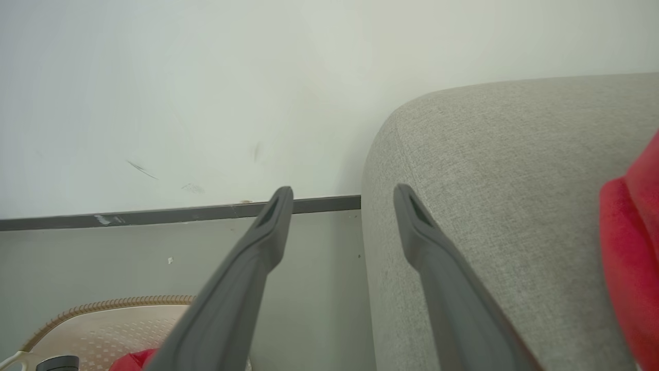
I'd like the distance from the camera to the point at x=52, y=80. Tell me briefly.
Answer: The z-distance from the camera to the point at x=52, y=80 is 37.1 cm.
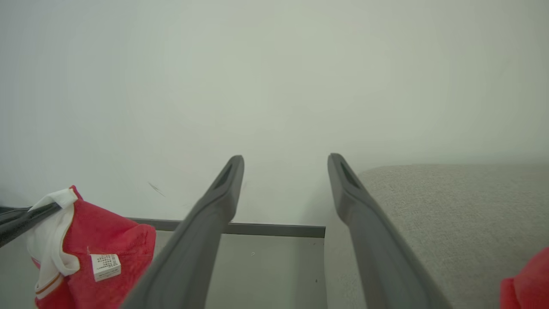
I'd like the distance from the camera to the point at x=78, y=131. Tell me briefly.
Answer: The z-distance from the camera to the point at x=78, y=131 is 46.2 cm.
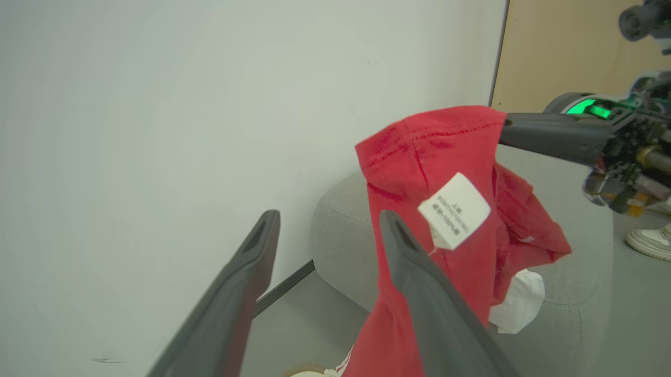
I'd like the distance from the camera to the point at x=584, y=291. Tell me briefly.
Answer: The z-distance from the camera to the point at x=584, y=291 is 34.0 cm.
